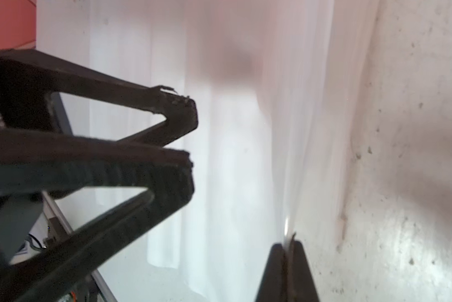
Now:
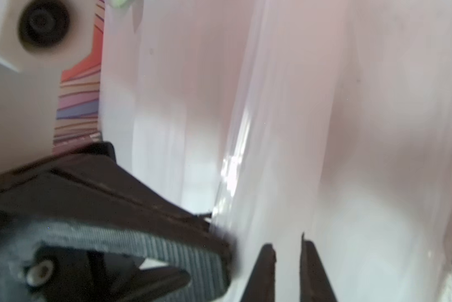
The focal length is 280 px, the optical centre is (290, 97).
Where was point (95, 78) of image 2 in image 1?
hidden
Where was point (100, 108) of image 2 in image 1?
hidden
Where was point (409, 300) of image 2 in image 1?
[329, 193]
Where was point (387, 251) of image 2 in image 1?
[313, 160]
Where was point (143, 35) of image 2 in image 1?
[84, 3]
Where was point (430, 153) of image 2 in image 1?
[341, 75]
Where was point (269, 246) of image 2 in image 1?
moved
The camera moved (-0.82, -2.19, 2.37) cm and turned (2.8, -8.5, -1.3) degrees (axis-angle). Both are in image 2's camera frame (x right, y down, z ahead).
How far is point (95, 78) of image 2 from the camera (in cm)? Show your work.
Match in image 1: hidden, so can't triangulate
Estimated depth ≈ 60.3 cm
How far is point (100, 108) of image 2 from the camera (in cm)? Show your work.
Match in image 1: hidden, so can't triangulate
Estimated depth ≈ 58.3 cm
